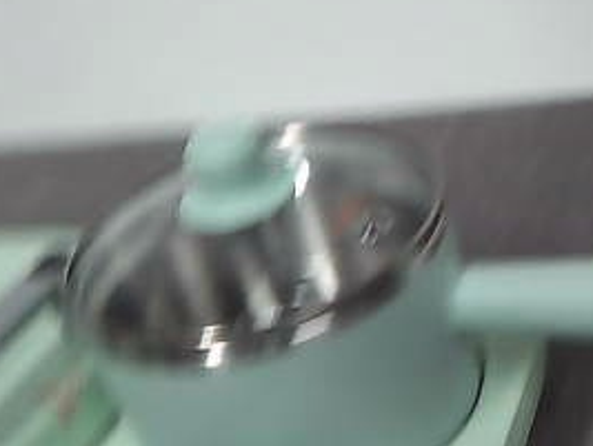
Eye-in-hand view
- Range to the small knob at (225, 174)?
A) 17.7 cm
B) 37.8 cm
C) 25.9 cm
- B
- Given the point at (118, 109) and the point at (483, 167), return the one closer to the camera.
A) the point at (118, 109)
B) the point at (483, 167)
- B
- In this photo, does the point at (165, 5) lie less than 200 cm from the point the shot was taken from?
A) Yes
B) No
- A
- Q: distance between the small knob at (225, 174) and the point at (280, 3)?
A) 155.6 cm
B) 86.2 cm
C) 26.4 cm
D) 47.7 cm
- D
